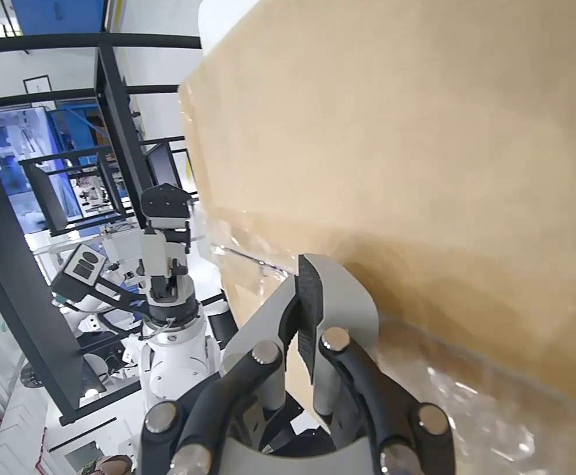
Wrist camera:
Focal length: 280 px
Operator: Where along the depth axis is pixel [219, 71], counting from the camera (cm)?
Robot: 16.2 cm
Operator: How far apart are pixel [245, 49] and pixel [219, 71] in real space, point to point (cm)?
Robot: 3.2 cm
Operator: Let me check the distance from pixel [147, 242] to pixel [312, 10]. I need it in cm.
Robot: 22.3 cm
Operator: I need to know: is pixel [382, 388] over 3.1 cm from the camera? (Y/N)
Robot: Y
